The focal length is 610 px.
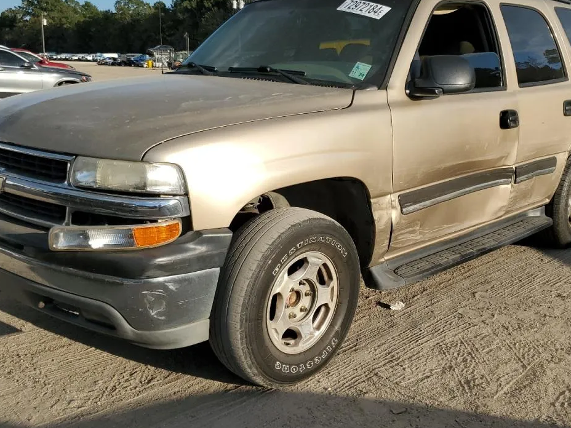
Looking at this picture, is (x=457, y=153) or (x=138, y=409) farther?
(x=457, y=153)

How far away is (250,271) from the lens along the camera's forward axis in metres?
2.57

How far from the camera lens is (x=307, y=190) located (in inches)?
126

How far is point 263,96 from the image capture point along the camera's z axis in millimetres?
2980

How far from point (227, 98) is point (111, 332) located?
1191mm

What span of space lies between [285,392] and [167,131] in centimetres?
132

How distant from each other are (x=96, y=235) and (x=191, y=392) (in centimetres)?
93

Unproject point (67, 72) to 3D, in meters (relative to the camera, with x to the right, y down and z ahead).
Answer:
(-5.27, -3.45, 15.21)

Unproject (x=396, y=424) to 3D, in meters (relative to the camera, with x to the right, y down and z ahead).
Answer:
(0.48, 0.90, 2.64)

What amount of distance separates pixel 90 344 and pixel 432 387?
179cm

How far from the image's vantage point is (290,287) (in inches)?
111

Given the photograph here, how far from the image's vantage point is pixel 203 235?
8.14 feet

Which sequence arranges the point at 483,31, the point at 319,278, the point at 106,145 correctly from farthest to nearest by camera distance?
the point at 483,31
the point at 319,278
the point at 106,145

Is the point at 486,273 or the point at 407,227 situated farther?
the point at 486,273

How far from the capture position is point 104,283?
2.44 m

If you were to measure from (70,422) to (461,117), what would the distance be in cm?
253

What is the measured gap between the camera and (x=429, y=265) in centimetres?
344

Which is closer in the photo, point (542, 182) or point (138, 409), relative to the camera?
point (138, 409)

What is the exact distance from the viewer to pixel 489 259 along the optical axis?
4749 mm

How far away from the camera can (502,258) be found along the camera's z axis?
4777 mm

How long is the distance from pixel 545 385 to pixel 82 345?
237 centimetres

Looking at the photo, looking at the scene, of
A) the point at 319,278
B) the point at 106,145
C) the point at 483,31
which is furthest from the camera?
the point at 483,31

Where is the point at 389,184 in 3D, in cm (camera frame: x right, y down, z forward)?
(54, -15, 314)
